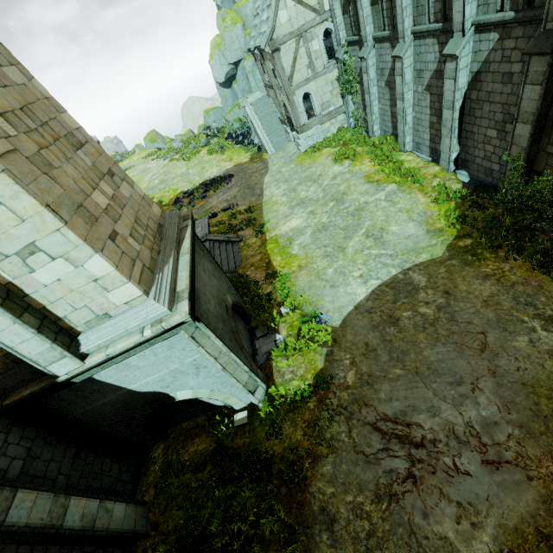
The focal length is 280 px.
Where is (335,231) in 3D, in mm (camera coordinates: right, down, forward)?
(2927, -2243, 13672)

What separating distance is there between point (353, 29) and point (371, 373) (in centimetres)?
2056

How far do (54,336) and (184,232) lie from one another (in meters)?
4.32

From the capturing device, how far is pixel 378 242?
40.0 ft

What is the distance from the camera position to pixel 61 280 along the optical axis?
17.7 ft

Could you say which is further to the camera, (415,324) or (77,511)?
(415,324)

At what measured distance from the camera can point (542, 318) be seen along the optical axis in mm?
7992

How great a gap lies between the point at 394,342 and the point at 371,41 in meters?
17.1

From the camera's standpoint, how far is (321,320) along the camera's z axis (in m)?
10.5

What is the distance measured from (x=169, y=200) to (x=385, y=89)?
21180mm

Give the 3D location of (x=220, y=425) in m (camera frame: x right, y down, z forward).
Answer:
(-1.78, 4.76, 8.83)

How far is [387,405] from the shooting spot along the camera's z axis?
311 inches

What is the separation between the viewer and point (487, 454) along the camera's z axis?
6410mm

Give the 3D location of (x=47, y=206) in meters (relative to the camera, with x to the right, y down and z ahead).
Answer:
(-3.92, -1.21, 4.74)

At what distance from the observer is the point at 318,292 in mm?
11570

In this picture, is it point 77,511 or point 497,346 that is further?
point 497,346

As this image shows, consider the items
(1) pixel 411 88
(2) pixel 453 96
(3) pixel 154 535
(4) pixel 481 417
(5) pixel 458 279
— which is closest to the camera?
(4) pixel 481 417

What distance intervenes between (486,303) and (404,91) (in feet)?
39.0

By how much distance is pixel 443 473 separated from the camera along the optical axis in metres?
6.49

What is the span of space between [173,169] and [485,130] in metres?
30.5

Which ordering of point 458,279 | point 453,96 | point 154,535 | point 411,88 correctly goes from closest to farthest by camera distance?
1. point 154,535
2. point 458,279
3. point 453,96
4. point 411,88

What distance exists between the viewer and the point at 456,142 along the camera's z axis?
1275cm
